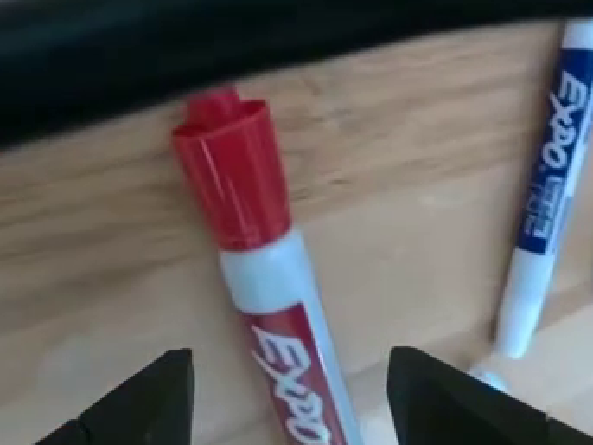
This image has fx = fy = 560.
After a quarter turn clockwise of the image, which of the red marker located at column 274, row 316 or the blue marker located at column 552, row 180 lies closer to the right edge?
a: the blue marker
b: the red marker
a
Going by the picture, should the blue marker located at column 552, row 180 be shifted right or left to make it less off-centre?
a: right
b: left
b
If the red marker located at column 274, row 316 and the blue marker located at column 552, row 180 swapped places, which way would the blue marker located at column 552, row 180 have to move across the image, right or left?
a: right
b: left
b
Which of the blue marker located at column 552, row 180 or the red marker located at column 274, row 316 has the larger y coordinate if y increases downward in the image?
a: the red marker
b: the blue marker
a
